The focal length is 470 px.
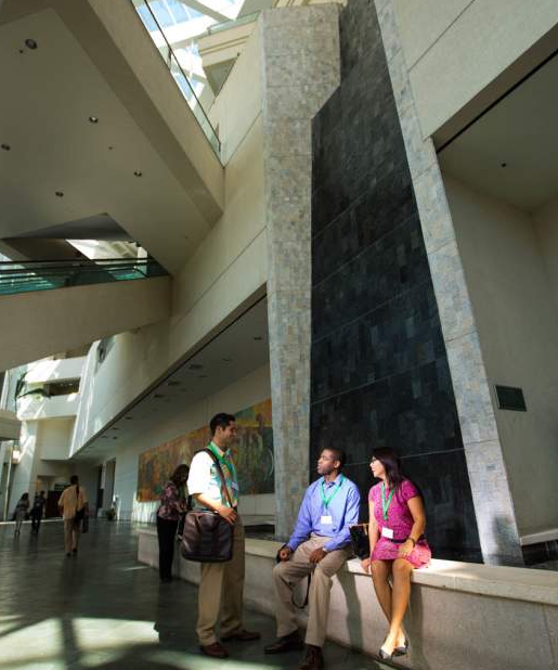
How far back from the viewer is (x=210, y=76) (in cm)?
1658

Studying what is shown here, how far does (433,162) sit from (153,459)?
20472 millimetres

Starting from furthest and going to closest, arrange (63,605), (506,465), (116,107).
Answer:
(116,107) > (63,605) > (506,465)

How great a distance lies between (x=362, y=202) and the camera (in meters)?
6.00

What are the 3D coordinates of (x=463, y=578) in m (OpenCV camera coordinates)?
(1.03, 1.36, 2.64)

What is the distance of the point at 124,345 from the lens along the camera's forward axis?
19.4 metres

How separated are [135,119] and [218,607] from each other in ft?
27.7

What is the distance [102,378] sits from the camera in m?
23.4

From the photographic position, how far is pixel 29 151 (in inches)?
385

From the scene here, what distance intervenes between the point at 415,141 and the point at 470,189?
2.91ft

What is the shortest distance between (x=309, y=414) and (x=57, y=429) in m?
34.7

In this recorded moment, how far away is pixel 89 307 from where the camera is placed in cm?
1172

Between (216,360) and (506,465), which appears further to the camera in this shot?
(216,360)

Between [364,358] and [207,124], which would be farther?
[207,124]

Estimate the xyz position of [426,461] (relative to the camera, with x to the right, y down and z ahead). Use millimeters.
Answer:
(1390, 1188, 4430)

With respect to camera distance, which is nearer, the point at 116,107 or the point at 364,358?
the point at 364,358

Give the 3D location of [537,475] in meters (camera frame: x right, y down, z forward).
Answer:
(2.36, 1.28, 4.29)

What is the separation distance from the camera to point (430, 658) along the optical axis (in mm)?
2748

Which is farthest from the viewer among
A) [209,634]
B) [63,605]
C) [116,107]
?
[116,107]

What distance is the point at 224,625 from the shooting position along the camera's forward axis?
3588 millimetres

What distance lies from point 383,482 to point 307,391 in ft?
10.5

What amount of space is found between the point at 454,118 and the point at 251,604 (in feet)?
17.3

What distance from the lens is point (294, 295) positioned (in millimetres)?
6925
